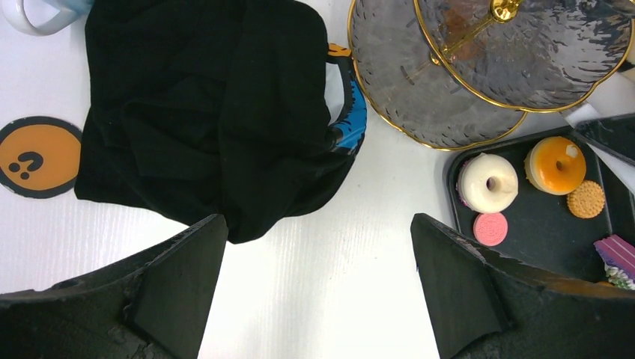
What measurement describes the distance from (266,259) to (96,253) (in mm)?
175

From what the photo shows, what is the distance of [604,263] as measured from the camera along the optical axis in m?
0.422

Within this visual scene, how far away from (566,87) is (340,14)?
239 millimetres

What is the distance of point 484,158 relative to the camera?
36.8 centimetres

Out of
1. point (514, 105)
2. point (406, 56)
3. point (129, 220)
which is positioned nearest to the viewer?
point (514, 105)

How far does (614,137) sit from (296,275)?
0.322 m

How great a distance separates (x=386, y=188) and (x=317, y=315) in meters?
0.165

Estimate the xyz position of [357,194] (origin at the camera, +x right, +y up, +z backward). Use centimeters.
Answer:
(4.0, -1.5, -37.4)

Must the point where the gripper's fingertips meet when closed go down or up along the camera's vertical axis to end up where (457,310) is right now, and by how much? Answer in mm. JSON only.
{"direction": "down", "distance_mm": 22}

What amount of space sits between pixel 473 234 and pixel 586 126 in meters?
0.167

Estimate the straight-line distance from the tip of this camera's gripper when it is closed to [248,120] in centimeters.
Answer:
16.0

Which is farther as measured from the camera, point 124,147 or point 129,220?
point 129,220

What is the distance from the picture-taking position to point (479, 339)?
86 millimetres

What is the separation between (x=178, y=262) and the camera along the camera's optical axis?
9.8cm

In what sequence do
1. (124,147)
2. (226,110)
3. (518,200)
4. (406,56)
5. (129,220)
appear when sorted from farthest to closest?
1. (518,200)
2. (406,56)
3. (129,220)
4. (124,147)
5. (226,110)

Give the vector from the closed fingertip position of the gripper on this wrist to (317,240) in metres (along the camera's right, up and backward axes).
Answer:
(-0.004, -0.049, -0.218)

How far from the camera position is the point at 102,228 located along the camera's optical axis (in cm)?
33.2

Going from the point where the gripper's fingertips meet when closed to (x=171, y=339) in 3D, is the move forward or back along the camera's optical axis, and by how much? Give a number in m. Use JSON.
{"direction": "back", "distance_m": 0.056}

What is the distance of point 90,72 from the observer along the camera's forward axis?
313 mm

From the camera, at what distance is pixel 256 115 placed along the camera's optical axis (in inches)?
10.93

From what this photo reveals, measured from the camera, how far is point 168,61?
312 mm

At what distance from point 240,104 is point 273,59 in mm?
47

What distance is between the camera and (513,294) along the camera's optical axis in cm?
7.1

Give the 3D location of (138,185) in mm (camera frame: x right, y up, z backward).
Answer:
(-178, -5, -310)

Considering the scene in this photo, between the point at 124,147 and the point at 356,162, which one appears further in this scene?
the point at 356,162

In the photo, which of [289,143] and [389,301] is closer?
[289,143]

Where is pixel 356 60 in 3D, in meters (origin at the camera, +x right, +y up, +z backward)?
(0.037, 0.129, -0.346)
